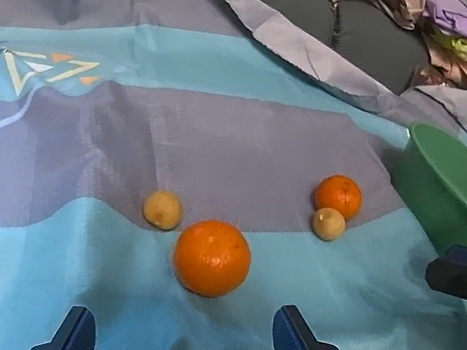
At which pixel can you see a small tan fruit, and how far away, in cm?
(162, 209), 23.0 cm
